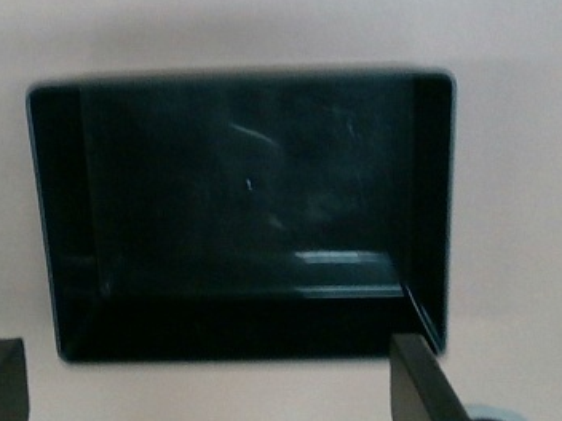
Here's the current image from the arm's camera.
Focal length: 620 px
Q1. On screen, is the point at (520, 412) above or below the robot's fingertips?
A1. below

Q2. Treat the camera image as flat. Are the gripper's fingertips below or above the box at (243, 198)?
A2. below

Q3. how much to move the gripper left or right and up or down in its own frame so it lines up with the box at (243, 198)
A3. 9 mm right and 61 mm down

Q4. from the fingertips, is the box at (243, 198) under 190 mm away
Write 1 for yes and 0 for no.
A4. 0

